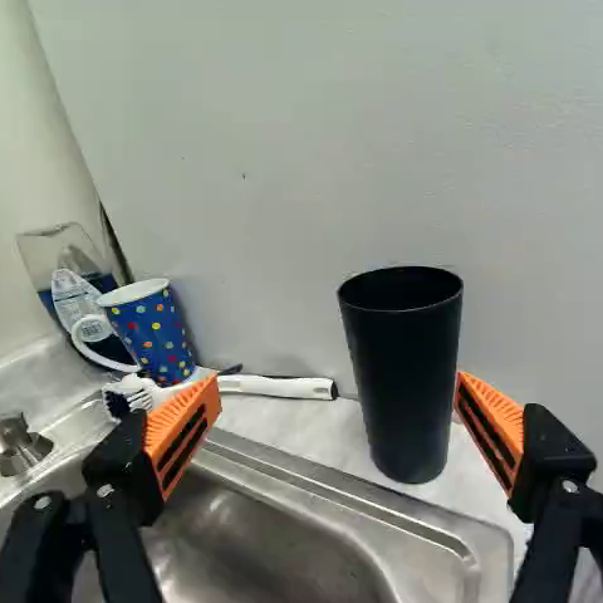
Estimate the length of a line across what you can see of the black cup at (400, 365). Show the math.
Physical span ≈ 17.9 cm
Opposite edges: (400, 266), (400, 480)
Span in the image = 480 - 266 = 214 px
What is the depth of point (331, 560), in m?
0.243
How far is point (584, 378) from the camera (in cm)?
23.8
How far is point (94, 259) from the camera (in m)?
0.414
